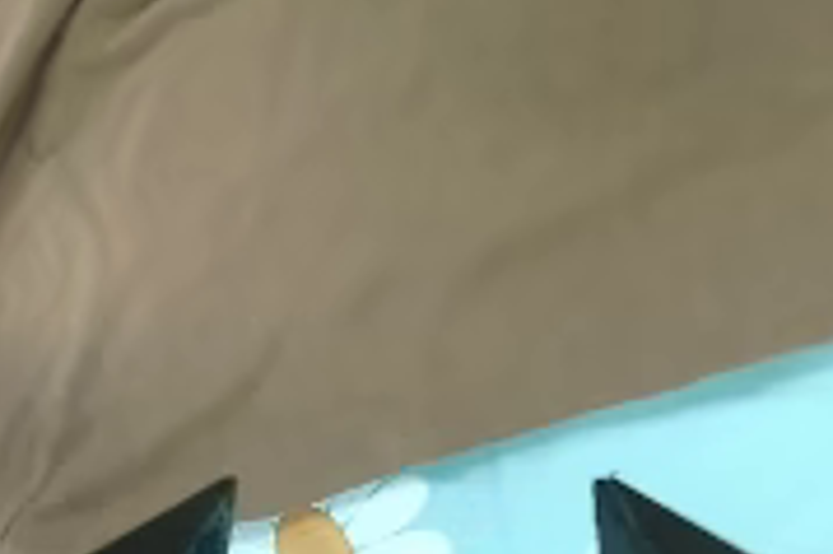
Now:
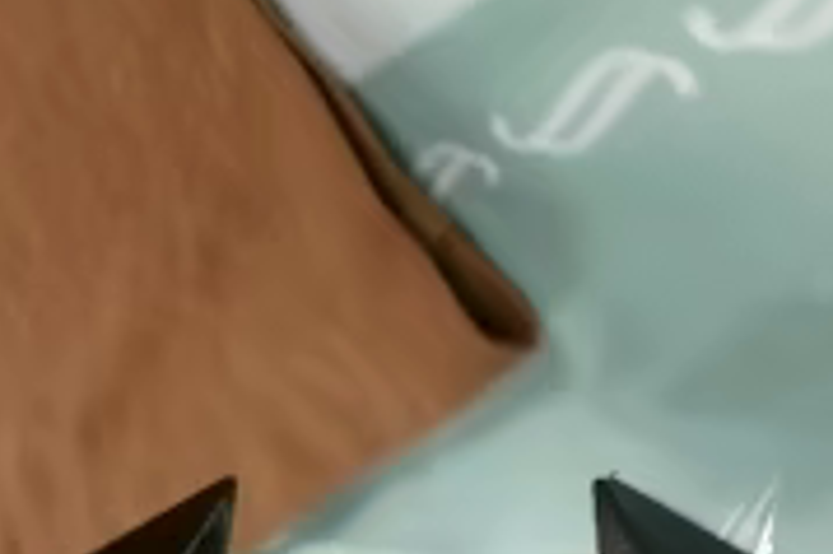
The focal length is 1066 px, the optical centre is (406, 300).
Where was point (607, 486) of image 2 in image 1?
on the gripper
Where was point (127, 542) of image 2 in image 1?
on the gripper
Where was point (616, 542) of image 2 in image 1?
on the gripper
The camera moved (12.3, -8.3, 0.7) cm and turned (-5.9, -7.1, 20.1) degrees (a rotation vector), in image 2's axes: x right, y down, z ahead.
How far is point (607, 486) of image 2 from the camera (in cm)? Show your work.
Match in image 1: it moves with the camera, so can't triangulate
Depth ≈ 19.0 cm
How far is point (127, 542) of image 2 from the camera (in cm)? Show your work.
Match in image 1: it moves with the camera, so can't triangulate
Depth ≈ 16.0 cm
